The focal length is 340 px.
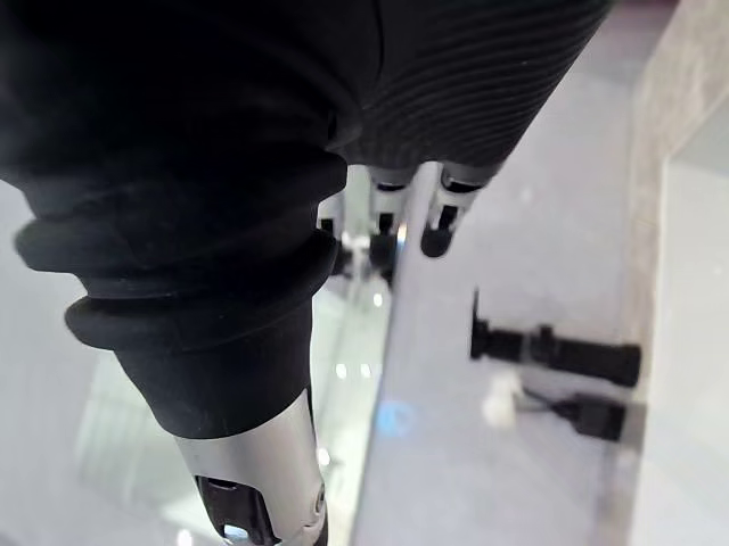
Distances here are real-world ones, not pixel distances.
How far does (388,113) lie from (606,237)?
1.594ft

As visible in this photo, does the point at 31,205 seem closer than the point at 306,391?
Yes

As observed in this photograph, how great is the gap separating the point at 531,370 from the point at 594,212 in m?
0.224

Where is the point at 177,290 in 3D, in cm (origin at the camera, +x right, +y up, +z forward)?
(-3.0, -0.1, 5.8)

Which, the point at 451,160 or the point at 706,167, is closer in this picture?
the point at 451,160

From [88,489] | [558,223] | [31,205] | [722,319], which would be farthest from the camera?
[88,489]

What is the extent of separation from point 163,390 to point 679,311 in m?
0.422

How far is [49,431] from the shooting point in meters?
0.722

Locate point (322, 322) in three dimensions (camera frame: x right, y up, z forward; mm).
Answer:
(-51, -61, 561)

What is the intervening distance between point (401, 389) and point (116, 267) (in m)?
0.476

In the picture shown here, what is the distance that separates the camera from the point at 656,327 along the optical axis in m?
0.325

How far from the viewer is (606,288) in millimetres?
429

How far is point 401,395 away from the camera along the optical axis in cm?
49.3

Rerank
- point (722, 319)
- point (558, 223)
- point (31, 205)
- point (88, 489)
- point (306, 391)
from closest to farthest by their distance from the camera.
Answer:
point (31, 205) < point (306, 391) < point (722, 319) < point (558, 223) < point (88, 489)

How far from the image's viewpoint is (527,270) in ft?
1.534

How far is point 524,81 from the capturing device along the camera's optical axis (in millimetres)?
63

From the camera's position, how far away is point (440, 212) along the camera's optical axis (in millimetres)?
154

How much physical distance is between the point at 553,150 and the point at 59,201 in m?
0.575

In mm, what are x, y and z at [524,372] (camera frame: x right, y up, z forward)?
(218, -112, 440)

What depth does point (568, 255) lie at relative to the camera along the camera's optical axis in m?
0.453

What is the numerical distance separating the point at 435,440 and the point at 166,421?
44.7 centimetres

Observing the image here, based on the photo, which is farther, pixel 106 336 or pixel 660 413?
pixel 660 413

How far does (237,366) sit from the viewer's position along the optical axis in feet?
0.222
